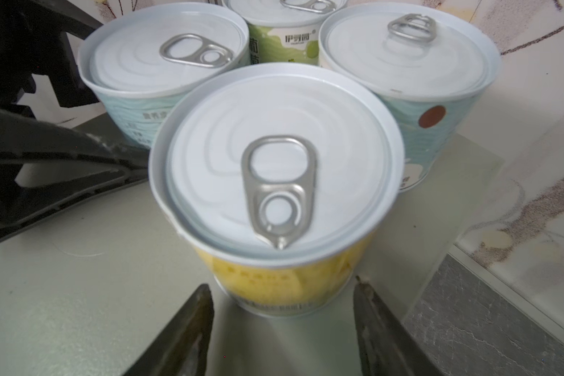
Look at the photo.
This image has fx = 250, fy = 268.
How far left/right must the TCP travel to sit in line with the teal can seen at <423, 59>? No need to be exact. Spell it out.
right by six centimetres

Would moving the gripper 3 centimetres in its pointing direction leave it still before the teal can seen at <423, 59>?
yes

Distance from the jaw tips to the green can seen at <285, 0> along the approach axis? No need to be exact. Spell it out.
eleven centimetres

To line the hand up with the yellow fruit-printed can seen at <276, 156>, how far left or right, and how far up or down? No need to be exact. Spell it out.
left by zero centimetres / up by five centimetres

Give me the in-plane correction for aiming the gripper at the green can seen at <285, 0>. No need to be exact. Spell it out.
right by zero centimetres / up by ten centimetres

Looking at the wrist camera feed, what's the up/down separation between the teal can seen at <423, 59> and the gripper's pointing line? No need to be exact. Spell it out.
up by eight centimetres

